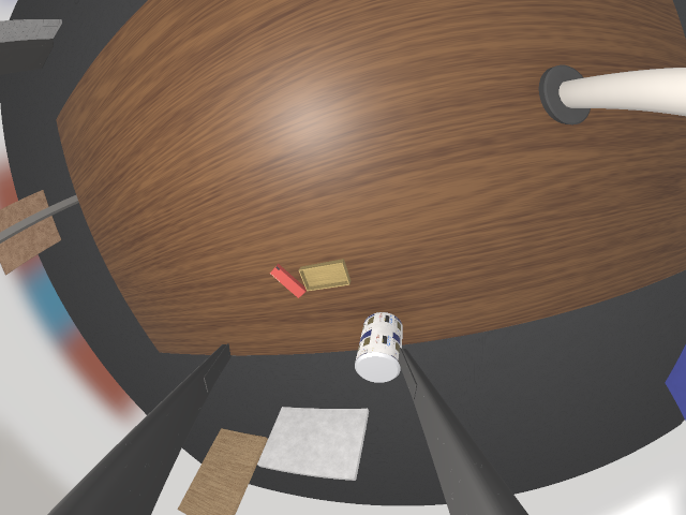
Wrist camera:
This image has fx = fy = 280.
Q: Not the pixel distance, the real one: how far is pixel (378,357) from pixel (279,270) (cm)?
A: 22.9
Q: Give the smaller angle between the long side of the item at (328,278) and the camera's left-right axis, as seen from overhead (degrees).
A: 17
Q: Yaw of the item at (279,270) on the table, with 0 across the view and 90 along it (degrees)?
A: 42
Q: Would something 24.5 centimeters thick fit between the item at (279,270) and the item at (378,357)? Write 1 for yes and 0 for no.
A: 0
